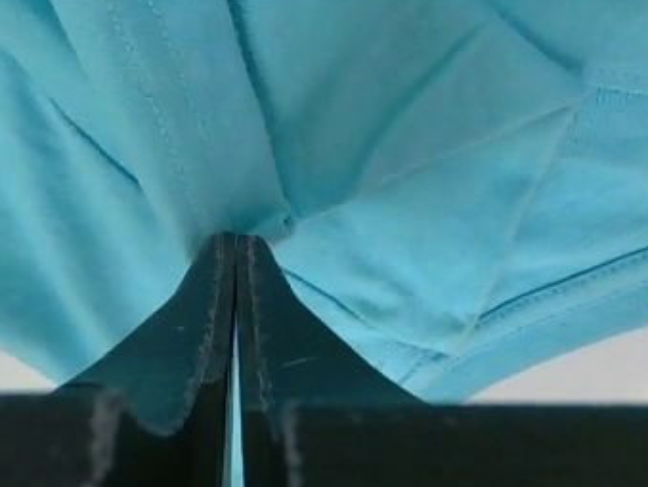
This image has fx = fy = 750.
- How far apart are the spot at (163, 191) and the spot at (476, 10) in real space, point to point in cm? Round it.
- 7 cm
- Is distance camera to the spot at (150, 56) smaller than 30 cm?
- Yes
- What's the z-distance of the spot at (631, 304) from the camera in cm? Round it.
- 19 cm
